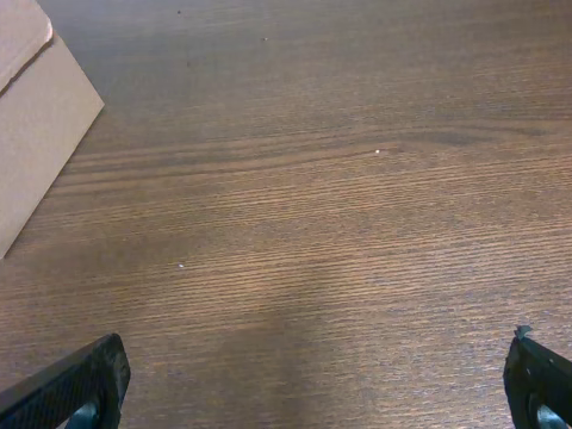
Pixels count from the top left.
Prompt: Taking 40 cm as the threshold, is the spot at (31, 355) beyond it from the camera?
Response: no

Prompt: Between the spot at (342, 299) and the spot at (218, 222), what's closest to the camera?
Response: the spot at (342, 299)

Prompt: Q: distance between the spot at (31, 355) and the spot at (246, 80)?
Response: 22.8 cm

